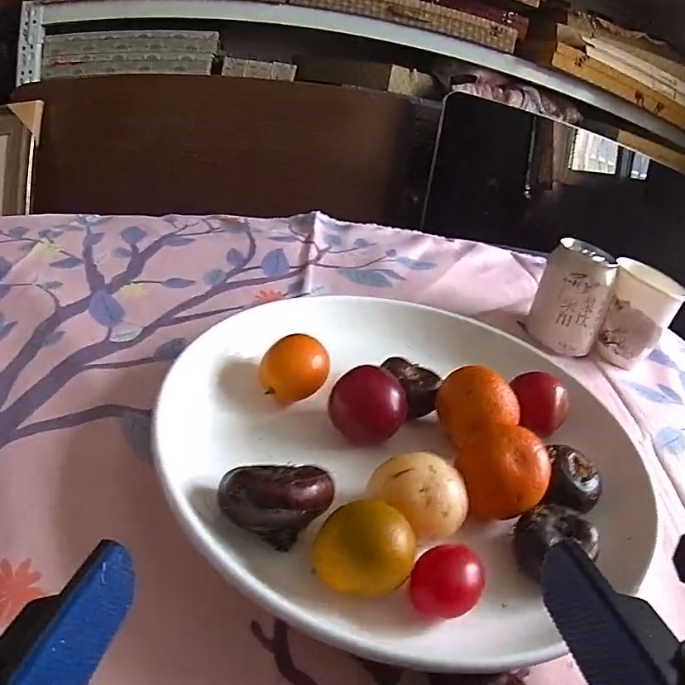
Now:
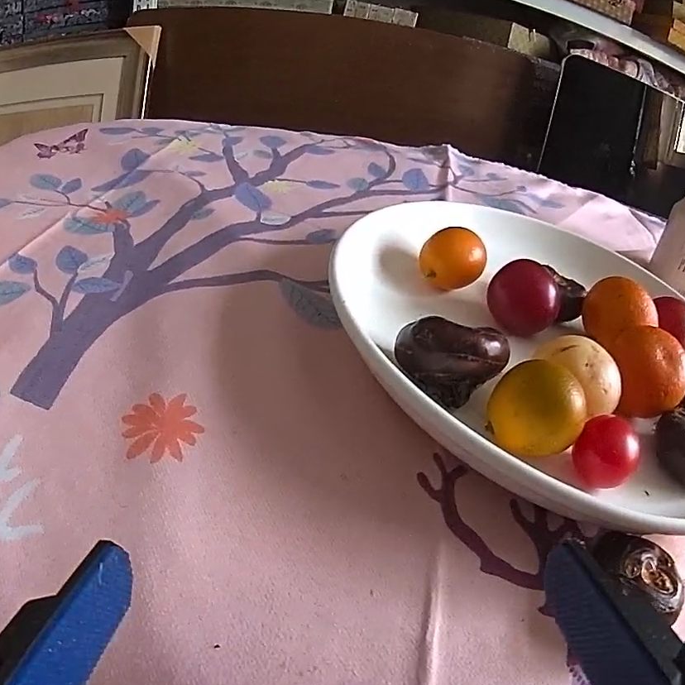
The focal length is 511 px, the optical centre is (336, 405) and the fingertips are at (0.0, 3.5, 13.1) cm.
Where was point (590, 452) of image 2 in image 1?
[423, 589]
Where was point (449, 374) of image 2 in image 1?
[267, 527]
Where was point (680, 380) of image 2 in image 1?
[537, 480]
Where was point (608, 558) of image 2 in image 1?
out of view
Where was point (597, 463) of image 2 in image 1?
[432, 601]
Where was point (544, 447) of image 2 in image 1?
[372, 591]
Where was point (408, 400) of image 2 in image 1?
[222, 568]
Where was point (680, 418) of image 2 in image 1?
[538, 521]
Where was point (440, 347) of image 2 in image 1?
[254, 502]
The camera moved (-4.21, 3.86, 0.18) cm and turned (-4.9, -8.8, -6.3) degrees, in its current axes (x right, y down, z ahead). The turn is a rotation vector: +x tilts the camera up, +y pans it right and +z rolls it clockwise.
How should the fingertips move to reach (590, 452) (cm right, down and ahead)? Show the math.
Match in image 1: (423, 589)
Lens distortion: too large to triangulate
Depth by eye ~ 17.1 cm
Right of the camera ~ 9.3 cm
Down from the camera ~ 1.7 cm
From the fingertips = (right, down, depth) - fingertips = (9.3, 1.7, 17.1) - (0.0, 3.5, 13.1) = (9.3, -1.8, 4.0) cm
Between the fingers? no
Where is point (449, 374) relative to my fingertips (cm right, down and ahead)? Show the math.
Match in image 1: (267, 527)
Lens distortion: small
With the camera's turn undone = (267, 527) rotated by (4.9, 8.8, 6.3) degrees = (336, 477)
Disparity in x = 336 - 449 = -113 px
Pixels from centre = 336 - 336 = 0 px
Depth = (focal length * move right - pixels from centre * move ahead) / disparity = (511 * (-4.21) - 0 * 0.18) / (-113) = (-2151.31 - 0) / (-113) = -2151.31 / (-113) = 19.0 cm
Right of the camera = (x - centre x) * depth / focal length = (449 - 336) * 19.0 / 511 = 4.2 cm
Down from the camera = (y - centre y) * depth / focal length = (374 - 405) * 19.0 / 511 = -1.2 cm
From the fingertips = (right, down, depth) - fingertips = (4.2, -1.2, 19.0) - (0.0, 3.5, 13.1) = (4.2, -4.7, 5.9) cm
Between the fingers? no
